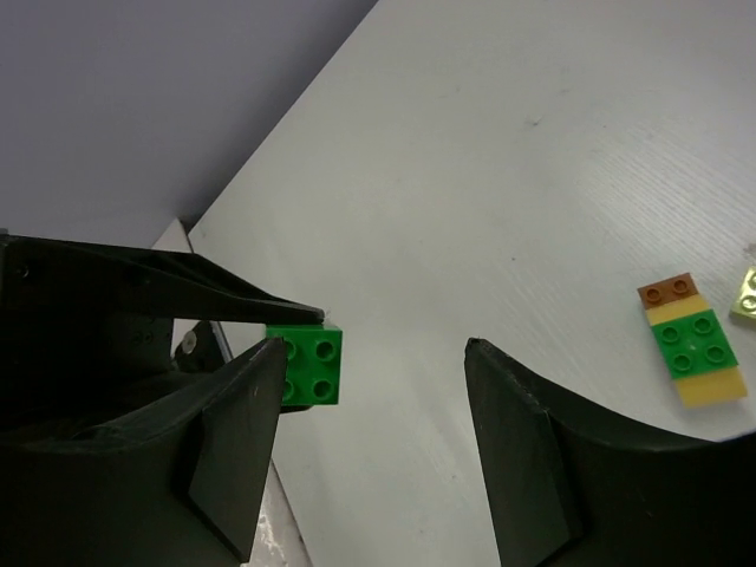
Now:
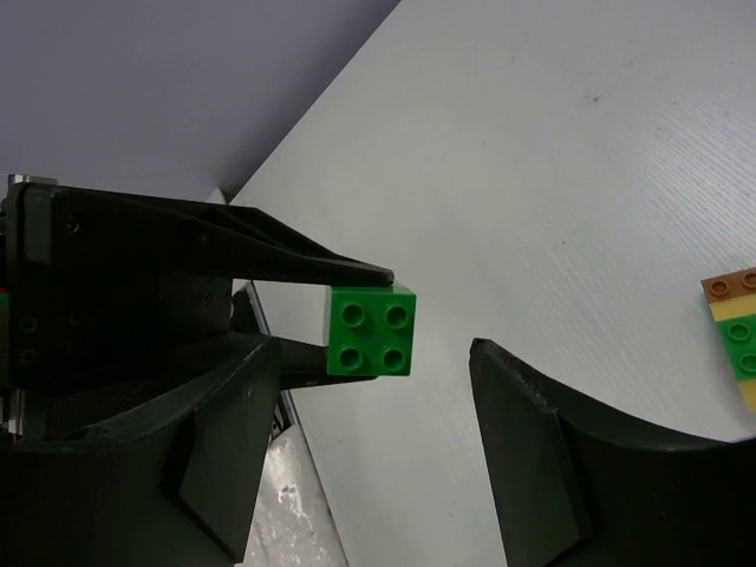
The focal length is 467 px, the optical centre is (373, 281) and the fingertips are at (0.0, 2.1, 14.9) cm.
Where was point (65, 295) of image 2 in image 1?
[15, 335]
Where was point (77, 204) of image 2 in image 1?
[29, 252]
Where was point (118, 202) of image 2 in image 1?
[67, 250]
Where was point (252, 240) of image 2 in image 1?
[192, 283]
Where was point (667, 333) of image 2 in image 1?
[613, 340]
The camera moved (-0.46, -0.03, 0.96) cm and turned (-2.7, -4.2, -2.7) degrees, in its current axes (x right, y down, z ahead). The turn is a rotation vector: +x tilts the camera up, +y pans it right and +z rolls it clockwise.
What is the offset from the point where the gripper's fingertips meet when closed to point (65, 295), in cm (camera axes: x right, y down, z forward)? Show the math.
In image 1: (15, 335)
Lens distortion: small
Corrected for the turn = (15, 335) rotated by (2.7, 4.2, 2.7) degrees = (66, 295)
Shift in x = 66 - 65 = 1 px, too small to triangulate
Depth ≈ 14.1 cm
Right of the camera = (x - centre x) × depth / focal length = (65 - 373) × 14.1 / 467 = -9.3 cm
Down from the camera = (y - centre y) × depth / focal length = (295 - 281) × 14.1 / 467 = 0.4 cm
From the fingertips = (right, down, depth) - fingertips = (-9.3, 0.4, 14.1) - (0.0, 2.1, 14.9) = (-9.3, -1.7, -0.8) cm
Between the fingers? no
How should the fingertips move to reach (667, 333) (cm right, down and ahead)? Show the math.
In image 1: (613, 340)
Lens distortion: small, but the shift is too small to rely on once the turn is undone
Depth ≈ 30.8 cm
Right of the camera ≈ 19.7 cm
Down from the camera ≈ 3.5 cm
From the fingertips = (right, down, depth) - fingertips = (19.7, 3.5, 30.8) - (0.0, 2.1, 14.9) = (19.7, 1.4, 15.9) cm
Between the fingers? no
